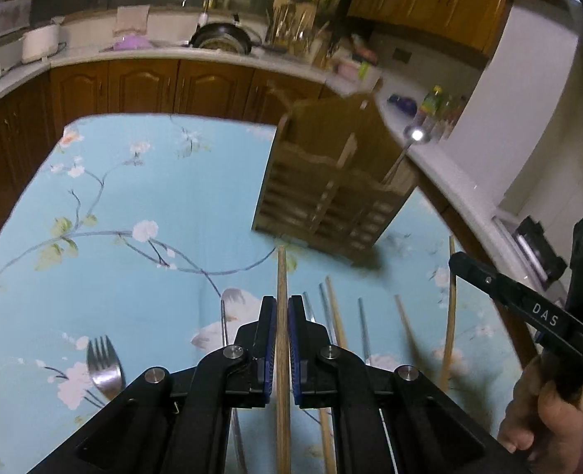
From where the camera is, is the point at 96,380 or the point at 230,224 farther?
the point at 230,224

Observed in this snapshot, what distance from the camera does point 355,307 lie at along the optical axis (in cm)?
27.1

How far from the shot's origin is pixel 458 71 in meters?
0.90

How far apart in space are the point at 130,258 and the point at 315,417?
0.23m

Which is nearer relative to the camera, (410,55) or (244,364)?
(244,364)

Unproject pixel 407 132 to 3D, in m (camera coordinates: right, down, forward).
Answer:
(0.140, -0.125, 0.266)

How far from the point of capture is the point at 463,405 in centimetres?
21.0

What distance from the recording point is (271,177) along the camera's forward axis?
0.25 metres

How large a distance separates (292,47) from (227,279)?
153.6 centimetres

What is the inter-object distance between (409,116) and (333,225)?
122.4cm

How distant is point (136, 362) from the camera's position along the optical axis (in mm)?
159

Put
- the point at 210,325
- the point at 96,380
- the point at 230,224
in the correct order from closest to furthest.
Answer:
1. the point at 96,380
2. the point at 210,325
3. the point at 230,224

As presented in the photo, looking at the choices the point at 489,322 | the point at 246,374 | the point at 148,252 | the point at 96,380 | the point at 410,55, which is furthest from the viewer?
the point at 410,55

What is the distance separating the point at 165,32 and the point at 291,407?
5.992 feet

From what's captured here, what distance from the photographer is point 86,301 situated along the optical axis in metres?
0.17

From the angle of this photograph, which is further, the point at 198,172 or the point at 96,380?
the point at 198,172

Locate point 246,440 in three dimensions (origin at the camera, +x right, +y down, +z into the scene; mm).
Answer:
(-32, 156, 147)

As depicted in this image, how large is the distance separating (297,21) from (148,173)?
142.6 cm

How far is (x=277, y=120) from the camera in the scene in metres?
1.23

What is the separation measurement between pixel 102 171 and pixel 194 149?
0.516 feet

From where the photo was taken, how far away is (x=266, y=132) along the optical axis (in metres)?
0.49

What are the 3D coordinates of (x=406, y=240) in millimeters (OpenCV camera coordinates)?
(191, 6, 394)

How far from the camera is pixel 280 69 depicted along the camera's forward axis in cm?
102.3
